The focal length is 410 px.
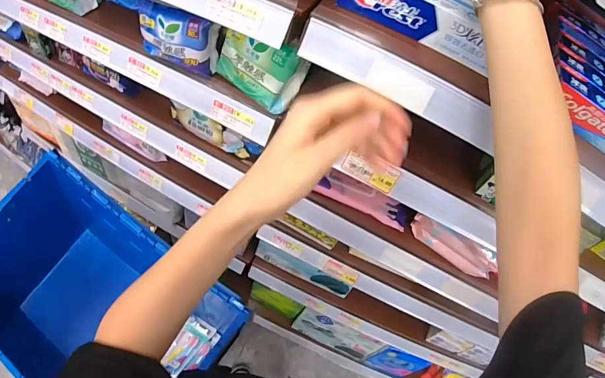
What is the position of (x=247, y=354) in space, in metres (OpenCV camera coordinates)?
(-0.190, 0.594, 1.359)

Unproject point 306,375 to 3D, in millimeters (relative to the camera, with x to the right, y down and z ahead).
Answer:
(18, 670, 1353)

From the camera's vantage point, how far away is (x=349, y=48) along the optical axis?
36.7 cm

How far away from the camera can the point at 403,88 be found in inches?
14.61

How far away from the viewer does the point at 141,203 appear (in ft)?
3.39

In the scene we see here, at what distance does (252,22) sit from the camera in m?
0.38

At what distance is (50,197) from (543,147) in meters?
1.03

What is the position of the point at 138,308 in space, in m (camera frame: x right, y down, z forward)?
(-0.142, 0.106, 0.325)

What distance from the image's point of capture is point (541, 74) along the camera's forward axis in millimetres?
260

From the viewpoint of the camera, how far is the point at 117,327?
33.3 centimetres

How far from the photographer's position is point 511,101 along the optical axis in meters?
0.27

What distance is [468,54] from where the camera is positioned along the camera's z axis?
0.37 meters

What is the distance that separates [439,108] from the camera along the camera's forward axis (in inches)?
14.60
